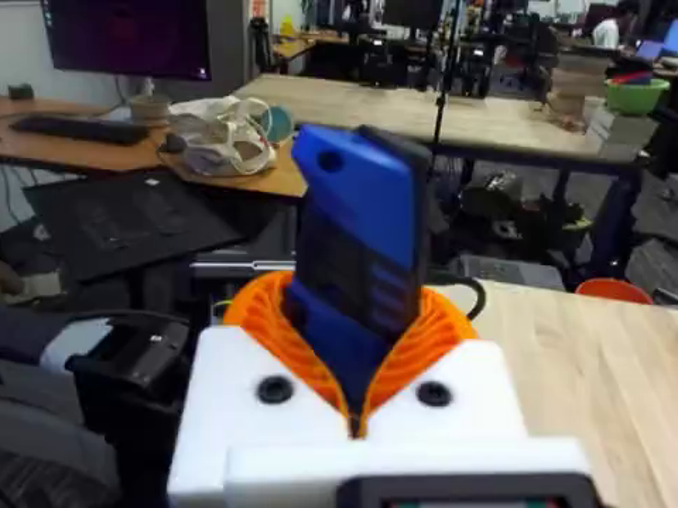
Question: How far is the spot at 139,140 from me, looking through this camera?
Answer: 1.57 m

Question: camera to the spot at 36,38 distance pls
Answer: 2.17 m

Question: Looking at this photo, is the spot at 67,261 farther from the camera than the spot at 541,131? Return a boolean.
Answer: False

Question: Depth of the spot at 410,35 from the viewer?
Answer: 4.02 m

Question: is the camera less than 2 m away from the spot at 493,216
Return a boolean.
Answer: False

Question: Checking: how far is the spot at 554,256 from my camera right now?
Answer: 2.37 m

